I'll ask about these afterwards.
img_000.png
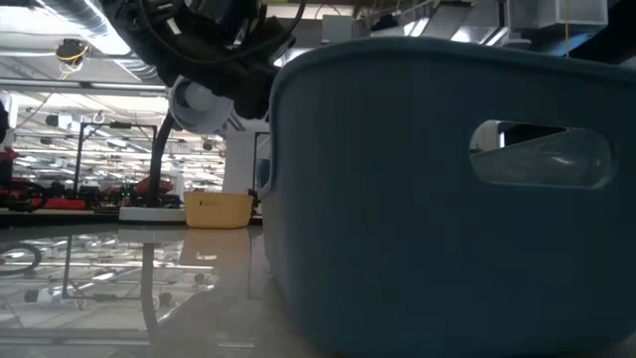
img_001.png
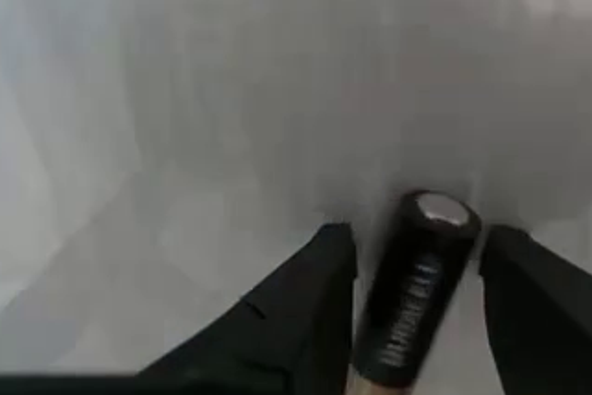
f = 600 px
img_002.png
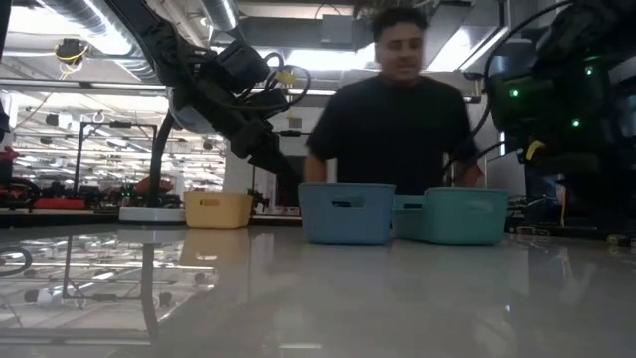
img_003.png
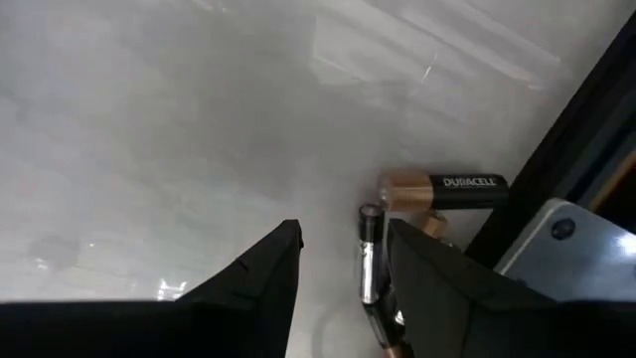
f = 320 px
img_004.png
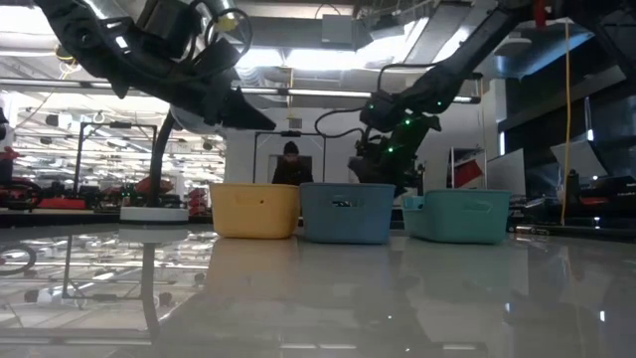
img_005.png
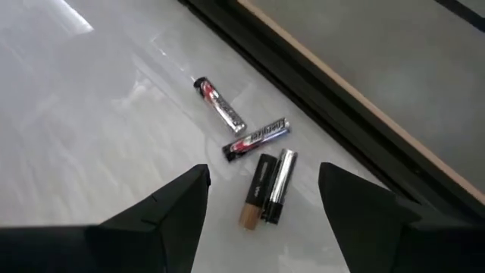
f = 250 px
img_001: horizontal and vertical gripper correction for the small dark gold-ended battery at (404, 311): 5 mm to the left; 2 mm down
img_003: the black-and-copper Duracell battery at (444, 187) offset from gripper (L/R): 40 mm to the right
